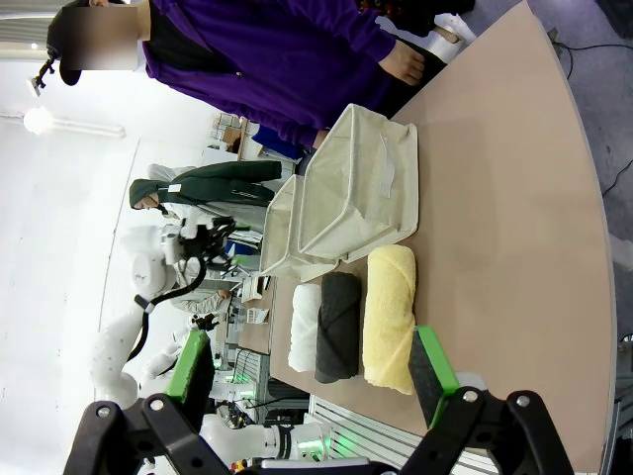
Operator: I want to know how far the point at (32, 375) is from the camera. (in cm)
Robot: I'd estimate 377 centimeters.
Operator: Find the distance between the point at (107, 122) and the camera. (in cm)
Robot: I'd estimate 520 centimeters.
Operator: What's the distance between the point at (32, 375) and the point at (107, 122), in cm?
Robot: It comes to 429 centimeters.
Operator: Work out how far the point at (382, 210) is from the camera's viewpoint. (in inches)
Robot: 22 inches, roughly.
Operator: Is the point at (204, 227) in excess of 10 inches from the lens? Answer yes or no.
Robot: Yes
